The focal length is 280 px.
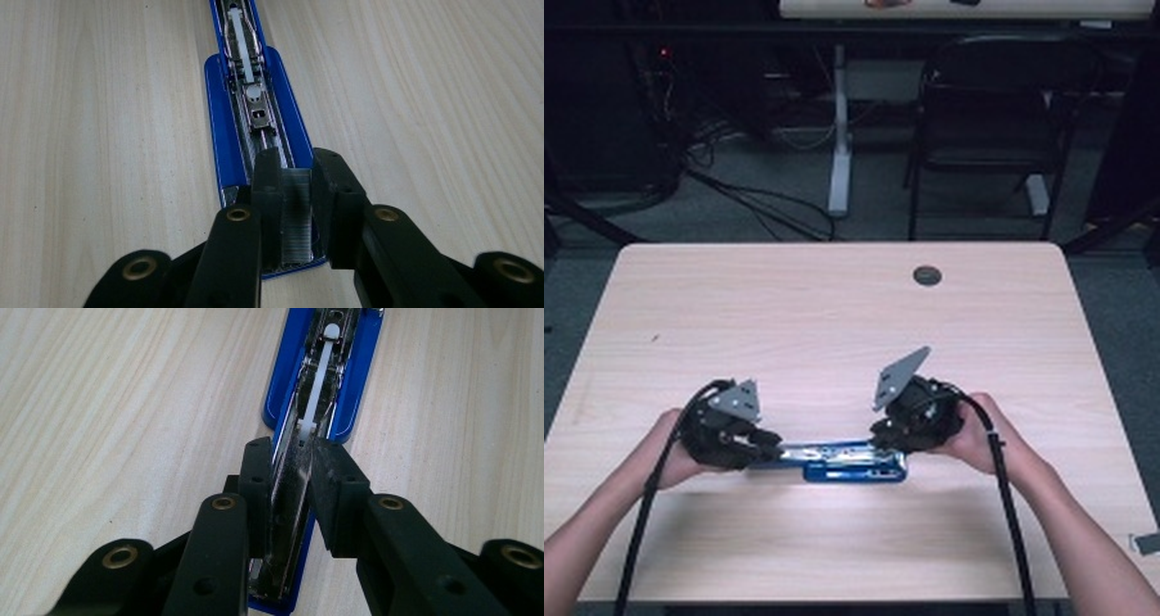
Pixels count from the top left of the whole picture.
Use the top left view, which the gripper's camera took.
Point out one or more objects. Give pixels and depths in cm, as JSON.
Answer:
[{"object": "blue stapler", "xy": [248, 97], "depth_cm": 14.4}]

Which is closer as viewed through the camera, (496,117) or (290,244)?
(290,244)

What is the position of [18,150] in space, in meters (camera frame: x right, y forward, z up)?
(-0.147, 0.161, 0.002)

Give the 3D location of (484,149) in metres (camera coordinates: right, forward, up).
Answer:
(0.133, 0.173, 0.003)

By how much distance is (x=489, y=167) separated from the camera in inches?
6.68

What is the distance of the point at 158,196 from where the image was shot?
0.514ft

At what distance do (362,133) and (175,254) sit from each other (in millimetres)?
129

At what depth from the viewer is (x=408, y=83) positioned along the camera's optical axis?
0.603ft

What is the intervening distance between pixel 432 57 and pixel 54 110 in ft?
0.814

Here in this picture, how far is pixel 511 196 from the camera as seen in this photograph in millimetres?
165

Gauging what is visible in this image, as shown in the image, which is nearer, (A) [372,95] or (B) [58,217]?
(B) [58,217]

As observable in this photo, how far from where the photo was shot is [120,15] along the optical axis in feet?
0.623

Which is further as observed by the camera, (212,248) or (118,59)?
(118,59)

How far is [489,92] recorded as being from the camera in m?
0.185

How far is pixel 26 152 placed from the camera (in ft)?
0.529

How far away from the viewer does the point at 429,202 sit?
16.2cm

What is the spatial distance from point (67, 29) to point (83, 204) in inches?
4.72

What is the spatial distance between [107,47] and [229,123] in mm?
104
